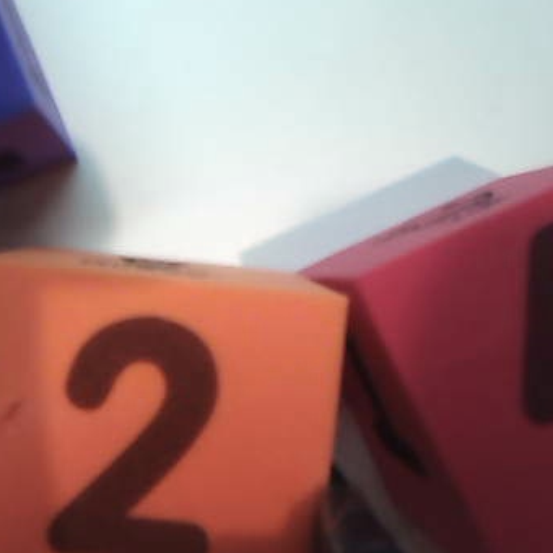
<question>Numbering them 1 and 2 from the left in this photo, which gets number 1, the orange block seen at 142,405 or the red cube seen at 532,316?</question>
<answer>the orange block</answer>
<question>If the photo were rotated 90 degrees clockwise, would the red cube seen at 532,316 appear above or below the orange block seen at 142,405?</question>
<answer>below</answer>
